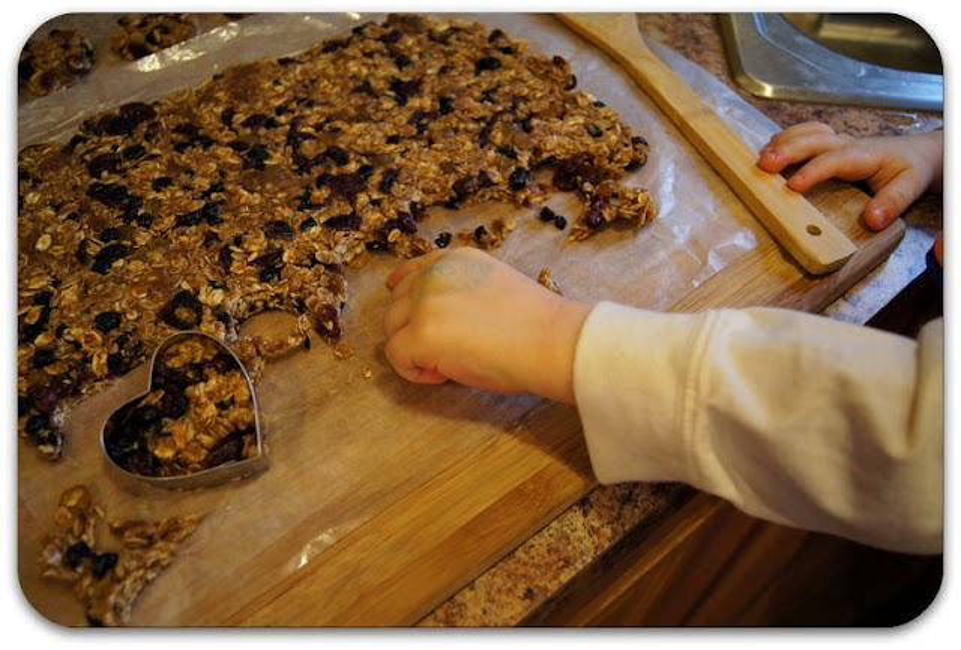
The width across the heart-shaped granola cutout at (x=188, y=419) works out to 6 centimetres.
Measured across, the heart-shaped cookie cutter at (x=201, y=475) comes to 6 centimetres.
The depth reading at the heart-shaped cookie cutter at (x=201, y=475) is 37 centimetres.
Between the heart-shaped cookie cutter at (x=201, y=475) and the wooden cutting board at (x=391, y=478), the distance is 7 centimetres.
